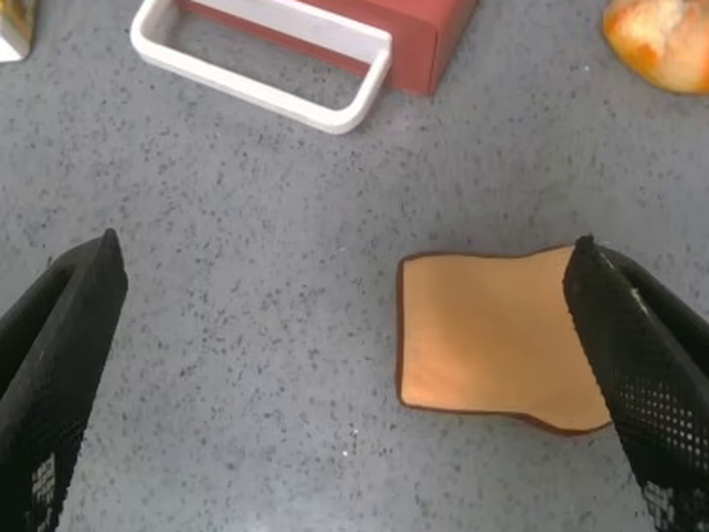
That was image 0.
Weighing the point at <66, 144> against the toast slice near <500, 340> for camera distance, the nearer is the toast slice near <500, 340>.
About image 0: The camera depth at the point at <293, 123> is 381 millimeters.
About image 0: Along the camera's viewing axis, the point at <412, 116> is 379 millimeters out.
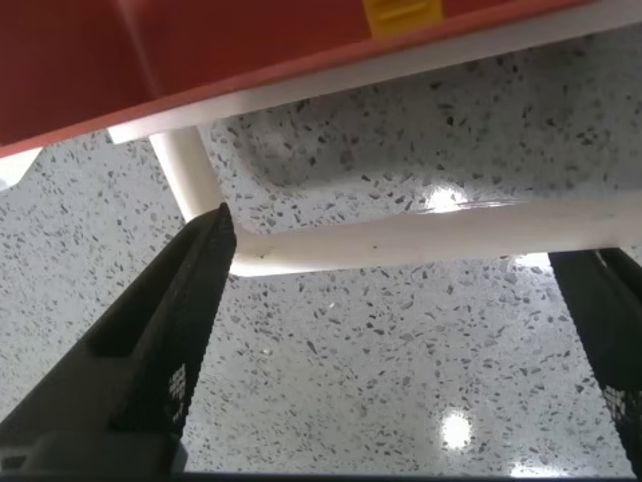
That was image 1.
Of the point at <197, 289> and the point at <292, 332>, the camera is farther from the point at <292, 332>.
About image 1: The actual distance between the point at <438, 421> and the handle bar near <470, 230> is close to 125 millimeters.
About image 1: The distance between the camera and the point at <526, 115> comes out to 127 millimeters.
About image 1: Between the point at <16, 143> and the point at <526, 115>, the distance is 139 millimeters.
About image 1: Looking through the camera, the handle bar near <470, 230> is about 107 millimeters away.
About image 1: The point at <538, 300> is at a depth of 153 millimeters.
